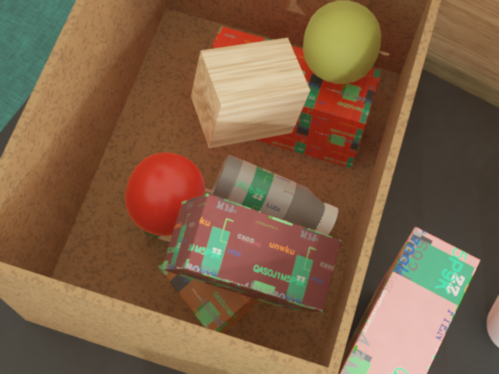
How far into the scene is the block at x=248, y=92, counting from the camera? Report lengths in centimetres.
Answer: 70 centimetres
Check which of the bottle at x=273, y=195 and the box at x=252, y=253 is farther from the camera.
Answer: the bottle
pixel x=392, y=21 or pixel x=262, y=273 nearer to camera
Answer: pixel x=262, y=273
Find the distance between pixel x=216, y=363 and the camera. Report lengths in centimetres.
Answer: 67 centimetres
